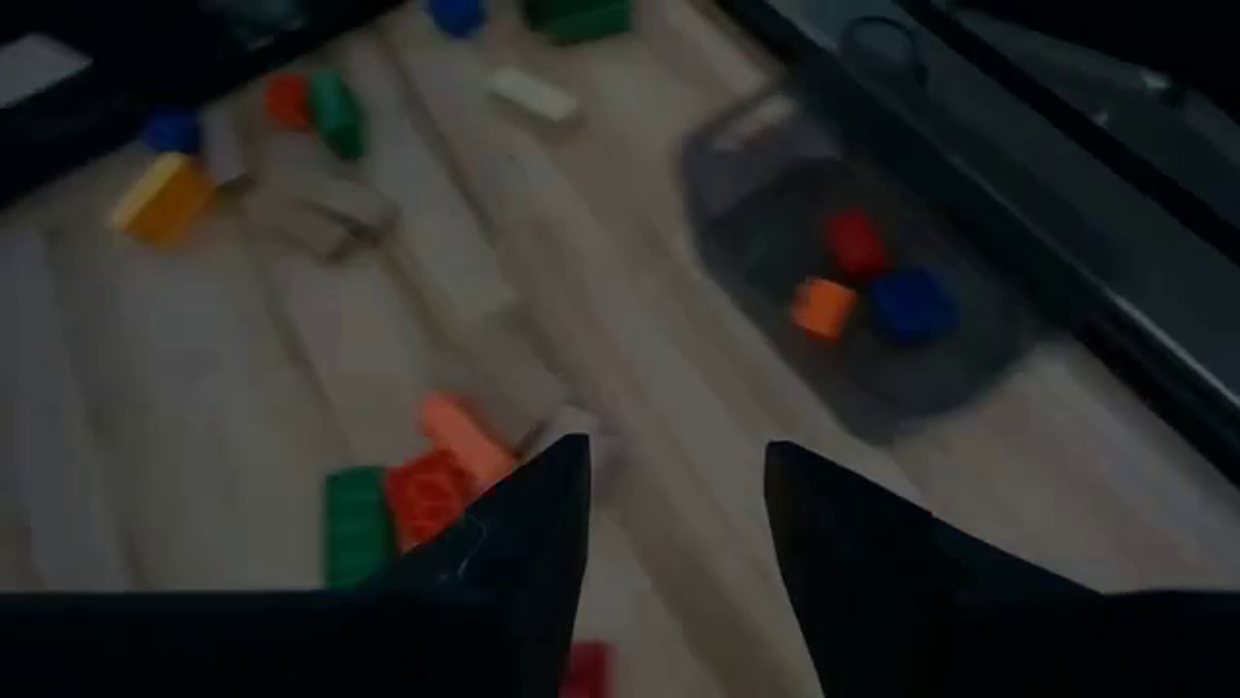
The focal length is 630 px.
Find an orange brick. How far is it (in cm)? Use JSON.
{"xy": [824, 303], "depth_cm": 34.1}
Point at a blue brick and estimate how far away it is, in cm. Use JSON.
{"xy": [915, 309], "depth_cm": 34.4}
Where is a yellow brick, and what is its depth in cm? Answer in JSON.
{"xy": [161, 204], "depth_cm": 43.7}
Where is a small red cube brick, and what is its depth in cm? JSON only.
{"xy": [855, 241], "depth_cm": 35.7}
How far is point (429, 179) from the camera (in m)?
0.45
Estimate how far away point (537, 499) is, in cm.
7.9
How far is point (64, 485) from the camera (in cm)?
38.3
